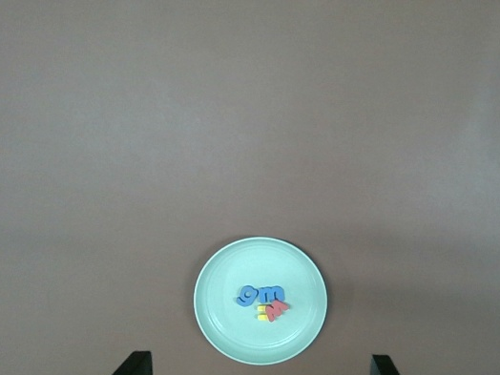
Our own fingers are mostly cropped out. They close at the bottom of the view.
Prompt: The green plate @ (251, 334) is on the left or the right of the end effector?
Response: Left.

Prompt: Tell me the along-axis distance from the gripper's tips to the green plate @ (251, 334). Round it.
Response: Something like 41 centimeters.

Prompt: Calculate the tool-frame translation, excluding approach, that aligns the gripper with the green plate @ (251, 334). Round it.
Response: Move the gripper 4 centimeters left and 13 centimeters down.

